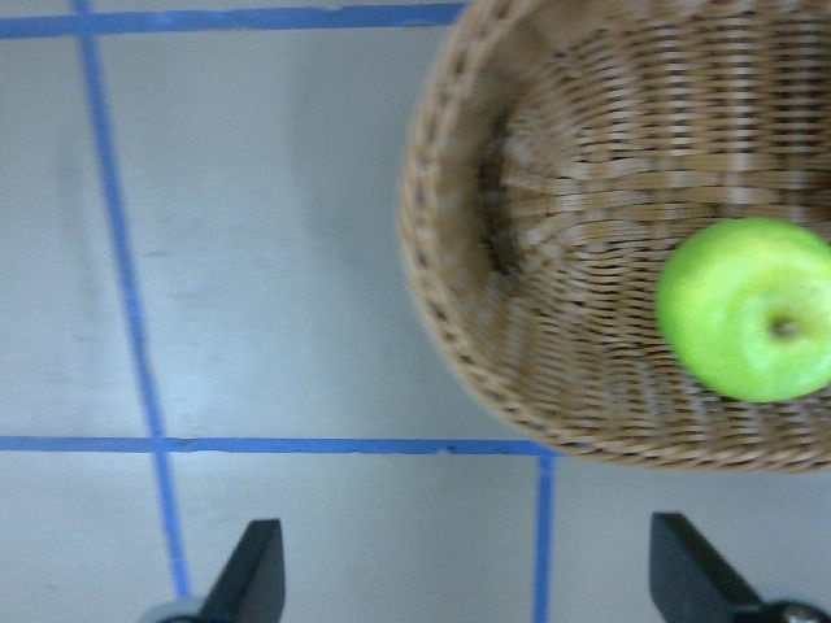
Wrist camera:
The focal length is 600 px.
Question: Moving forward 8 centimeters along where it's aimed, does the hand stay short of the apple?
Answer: yes

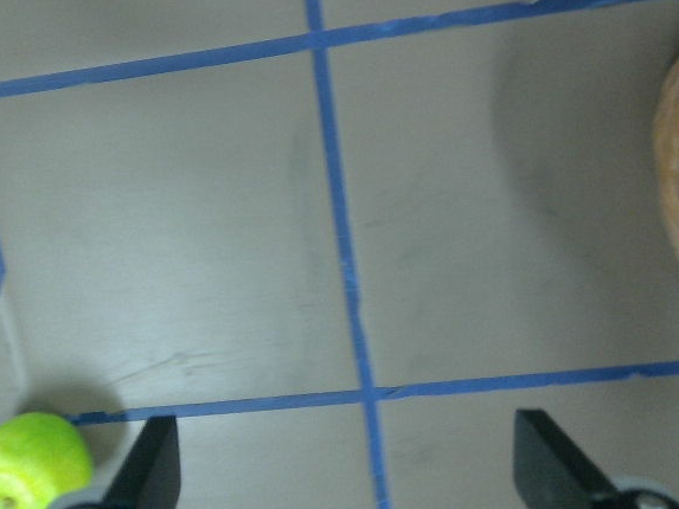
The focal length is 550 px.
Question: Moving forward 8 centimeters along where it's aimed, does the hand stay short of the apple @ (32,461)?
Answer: yes

